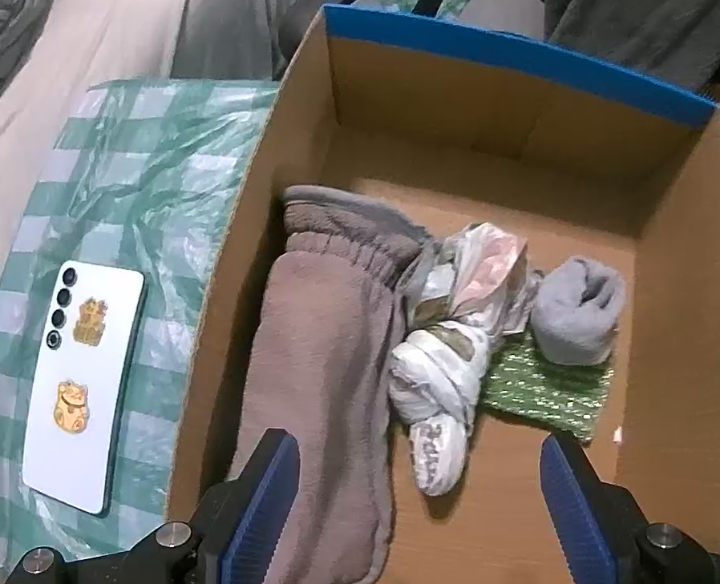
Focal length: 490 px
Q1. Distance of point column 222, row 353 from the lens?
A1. 20.6 cm.

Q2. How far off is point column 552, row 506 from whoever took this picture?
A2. 9.9 cm.

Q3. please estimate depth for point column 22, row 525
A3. 25.7 cm.

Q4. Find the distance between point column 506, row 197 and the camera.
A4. 30.9 cm.

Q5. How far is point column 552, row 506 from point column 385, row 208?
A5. 15.6 cm.

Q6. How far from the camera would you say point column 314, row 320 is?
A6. 20.9 cm.

